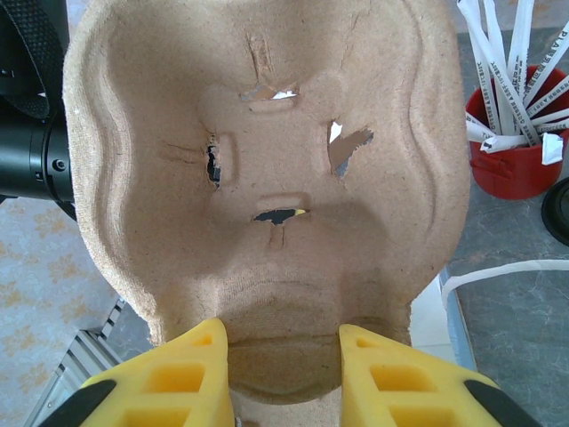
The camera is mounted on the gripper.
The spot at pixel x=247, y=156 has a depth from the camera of 5 in.
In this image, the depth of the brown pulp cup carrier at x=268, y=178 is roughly 5 in.
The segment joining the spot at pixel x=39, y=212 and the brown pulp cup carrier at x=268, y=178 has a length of 25 in.
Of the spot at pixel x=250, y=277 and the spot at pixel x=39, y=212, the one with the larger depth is the spot at pixel x=39, y=212.
